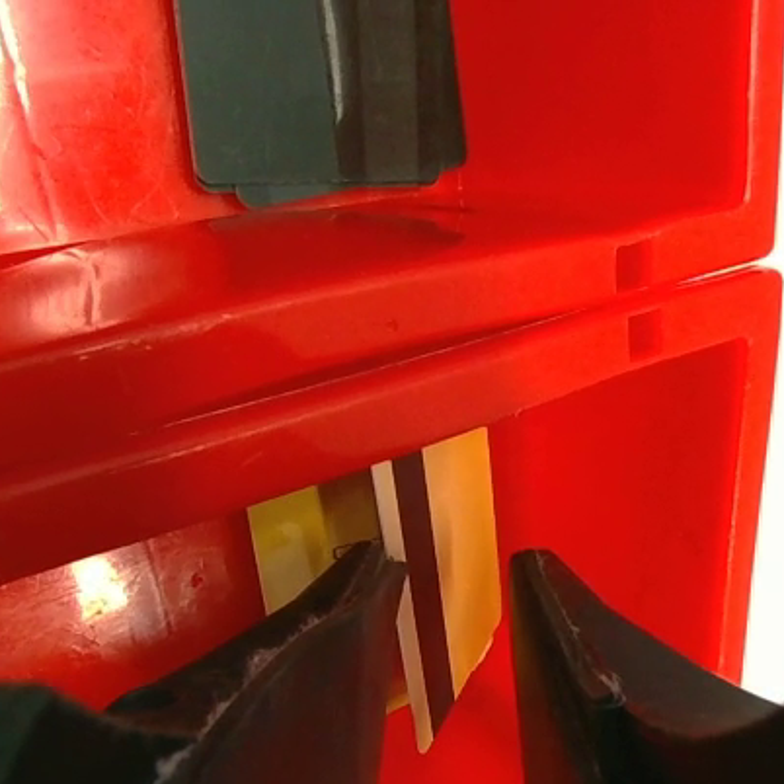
Operator: The black card @ [324, 88] is how far from the camera?
Robot: Roughly 14.5 cm.
Operator: Sideways distance, fingertips to the black card @ [324, 88]?
Robot: 2.5 cm left.
